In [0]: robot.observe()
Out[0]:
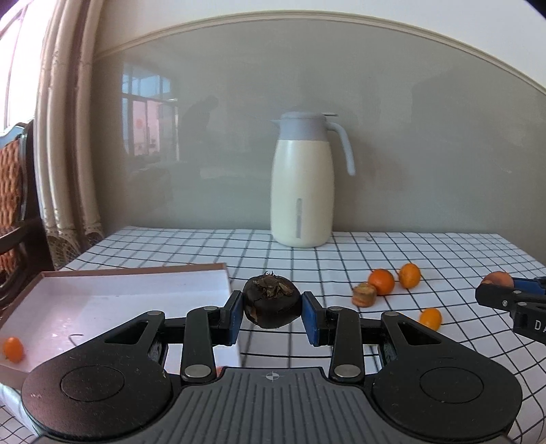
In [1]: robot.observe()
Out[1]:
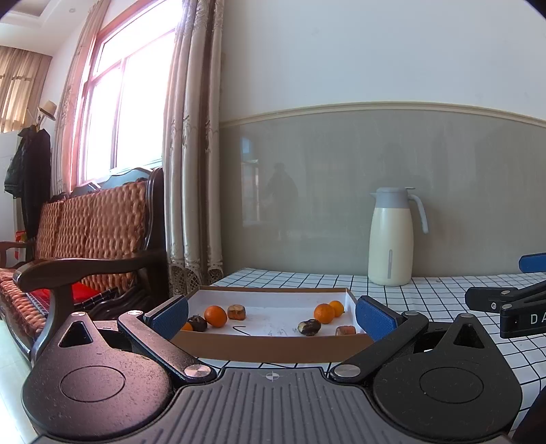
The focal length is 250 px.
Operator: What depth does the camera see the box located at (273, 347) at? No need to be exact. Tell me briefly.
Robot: Approximately 13 in.
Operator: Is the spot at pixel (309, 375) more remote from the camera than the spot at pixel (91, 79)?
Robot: Nope.
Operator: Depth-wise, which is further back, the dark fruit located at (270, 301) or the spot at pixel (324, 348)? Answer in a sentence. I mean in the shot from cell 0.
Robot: The spot at pixel (324, 348) lies farther out.
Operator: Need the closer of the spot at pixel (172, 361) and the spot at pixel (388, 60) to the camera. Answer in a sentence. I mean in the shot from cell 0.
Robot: The spot at pixel (172, 361) is closer to the camera.
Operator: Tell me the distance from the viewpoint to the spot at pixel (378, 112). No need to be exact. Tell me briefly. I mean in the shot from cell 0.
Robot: About 21 in from the camera.
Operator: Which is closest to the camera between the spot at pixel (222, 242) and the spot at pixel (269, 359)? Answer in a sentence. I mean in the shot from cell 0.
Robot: It's the spot at pixel (269, 359).
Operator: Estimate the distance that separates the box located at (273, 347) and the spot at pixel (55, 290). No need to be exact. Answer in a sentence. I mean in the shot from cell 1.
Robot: I'd say 25 in.
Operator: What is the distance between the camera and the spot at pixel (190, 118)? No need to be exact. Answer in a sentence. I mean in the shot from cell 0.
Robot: I'd estimate 22 in.
